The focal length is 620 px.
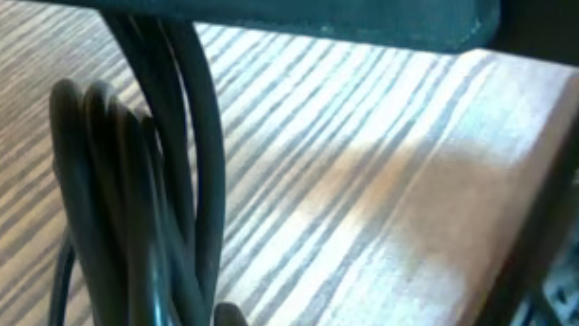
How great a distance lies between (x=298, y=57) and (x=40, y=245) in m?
0.14

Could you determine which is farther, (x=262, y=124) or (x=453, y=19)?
(x=262, y=124)

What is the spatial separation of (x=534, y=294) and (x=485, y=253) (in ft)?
0.10

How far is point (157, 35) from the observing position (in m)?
0.09

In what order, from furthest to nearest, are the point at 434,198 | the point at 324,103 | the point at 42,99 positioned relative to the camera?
the point at 434,198 > the point at 324,103 > the point at 42,99

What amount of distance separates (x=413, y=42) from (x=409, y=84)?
9.99 inches

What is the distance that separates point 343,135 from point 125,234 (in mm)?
226

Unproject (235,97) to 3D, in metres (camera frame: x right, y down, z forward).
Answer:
(-0.023, -0.027, 0.256)

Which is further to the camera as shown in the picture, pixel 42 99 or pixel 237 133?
pixel 237 133

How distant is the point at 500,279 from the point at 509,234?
29 millimetres

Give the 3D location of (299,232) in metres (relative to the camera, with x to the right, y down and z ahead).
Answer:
(0.003, 0.030, 0.275)

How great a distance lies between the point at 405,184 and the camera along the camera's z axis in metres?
0.32

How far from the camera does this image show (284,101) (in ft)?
0.90

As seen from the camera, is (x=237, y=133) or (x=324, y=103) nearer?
(x=237, y=133)

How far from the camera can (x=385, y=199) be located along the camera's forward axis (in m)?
0.31

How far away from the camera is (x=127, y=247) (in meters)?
0.07

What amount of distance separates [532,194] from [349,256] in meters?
0.16

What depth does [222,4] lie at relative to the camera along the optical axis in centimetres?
7.7

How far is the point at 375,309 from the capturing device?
11.90 inches

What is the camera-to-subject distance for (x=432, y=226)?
0.33 meters

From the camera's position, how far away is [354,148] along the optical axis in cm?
30.1

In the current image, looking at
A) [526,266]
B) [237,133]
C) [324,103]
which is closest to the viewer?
[237,133]

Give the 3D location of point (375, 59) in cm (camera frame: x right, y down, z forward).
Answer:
(4.2, -5.2, 31.6)
